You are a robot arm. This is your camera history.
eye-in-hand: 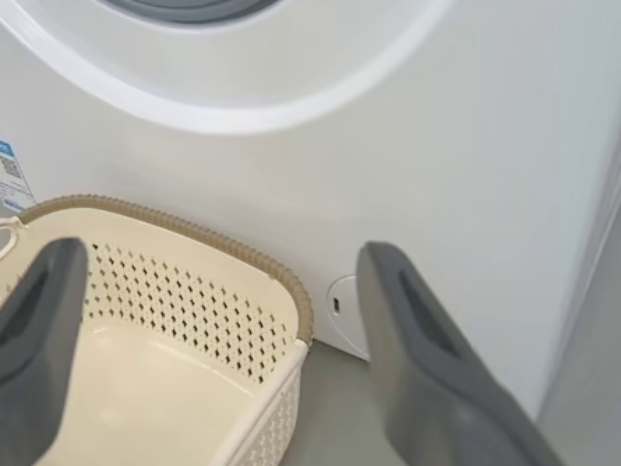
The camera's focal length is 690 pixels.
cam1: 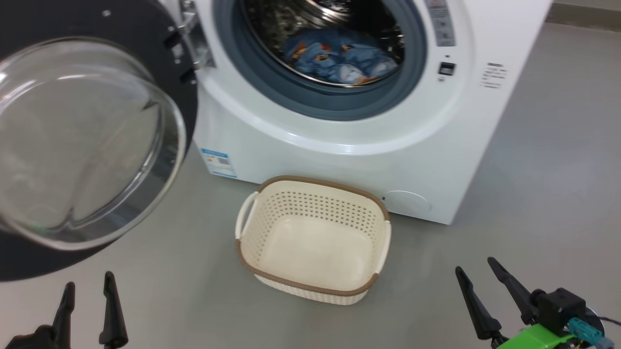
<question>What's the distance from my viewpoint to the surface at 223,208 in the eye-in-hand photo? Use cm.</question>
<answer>approximately 52.5 centimetres</answer>
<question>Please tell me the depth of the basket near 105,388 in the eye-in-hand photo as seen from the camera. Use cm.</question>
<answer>approximately 58.8 centimetres</answer>
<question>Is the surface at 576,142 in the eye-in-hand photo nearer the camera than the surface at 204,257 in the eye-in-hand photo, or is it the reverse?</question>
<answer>the surface at 576,142 in the eye-in-hand photo</answer>
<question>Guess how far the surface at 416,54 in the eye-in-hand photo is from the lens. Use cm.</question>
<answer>approximately 35.8 centimetres</answer>
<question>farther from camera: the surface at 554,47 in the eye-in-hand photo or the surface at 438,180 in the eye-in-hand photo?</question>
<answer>the surface at 438,180 in the eye-in-hand photo</answer>
